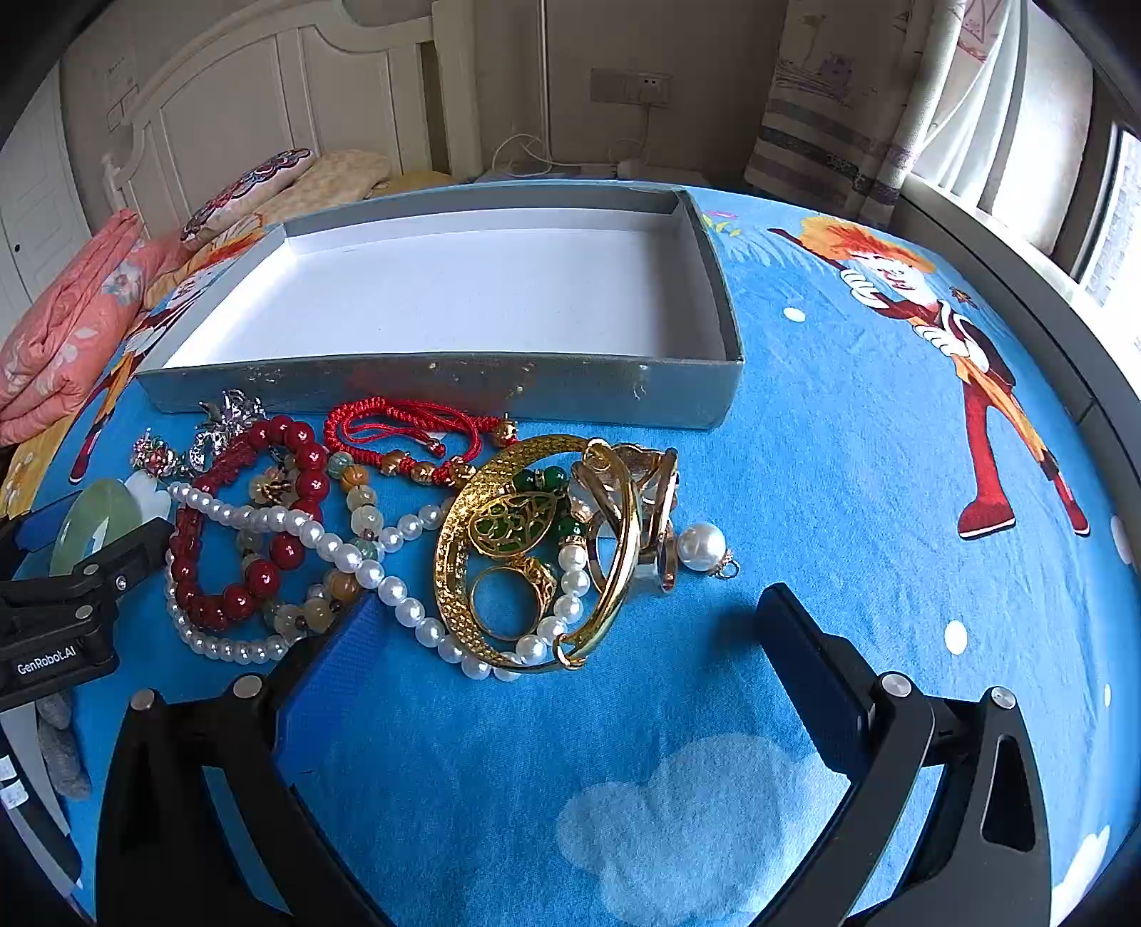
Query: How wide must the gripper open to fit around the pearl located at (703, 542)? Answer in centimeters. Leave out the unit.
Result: 1.4
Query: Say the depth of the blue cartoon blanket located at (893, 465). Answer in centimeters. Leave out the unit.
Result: 14.1
